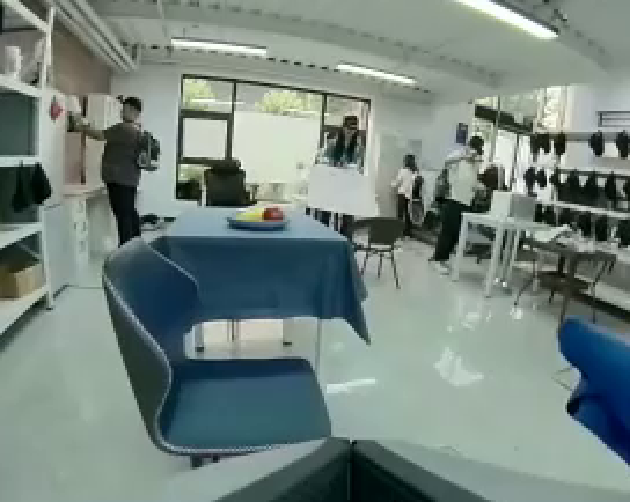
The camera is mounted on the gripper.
Operator: does the spot at pixel (x=304, y=239) exceed 2.7 metres in distance from the camera
Write 1 for yes and 0 for no.
Robot: 0
Operator: Estimate how far from the lens the spot at pixel (x=292, y=107) is.
Robot: Around 5.24 metres.
Operator: How far is the spot at pixel (x=374, y=40) located from the spot at pixel (x=304, y=239)?
Robot: Roughly 4.48 metres in a straight line.
Operator: Find the distance between the spot at pixel (x=496, y=341) and the camera.
Robot: Roughly 2.19 metres from the viewpoint.
Operator: Camera distance of the spot at pixel (x=348, y=84)?
Robot: Looks like 5.25 metres.
Operator: 0.5 metres — is the spot at pixel (x=123, y=452) closer than that to the camera? Write 1 for yes and 0 for no.
Robot: 0
Operator: Looking at this photo, what's the depth of the spot at pixel (x=374, y=40)?
Robot: Somewhere near 4.44 metres.
Operator: What's the spatial distance between the spot at pixel (x=496, y=341) and the spot at pixel (x=292, y=107)?
Robot: They're about 4.47 metres apart.
